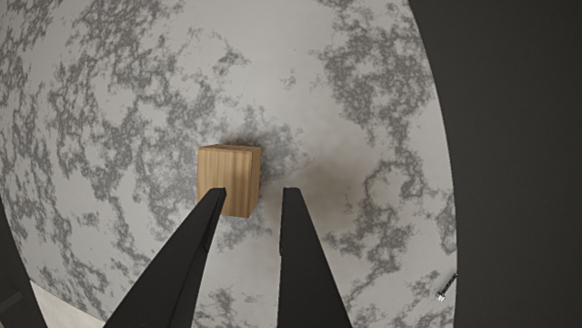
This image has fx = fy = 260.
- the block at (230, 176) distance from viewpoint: 14.5 cm
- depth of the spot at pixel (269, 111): 17.6 cm
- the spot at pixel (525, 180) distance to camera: 104.1 cm
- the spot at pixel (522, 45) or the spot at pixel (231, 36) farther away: the spot at pixel (522, 45)
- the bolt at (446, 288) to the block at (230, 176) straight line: 19.8 cm
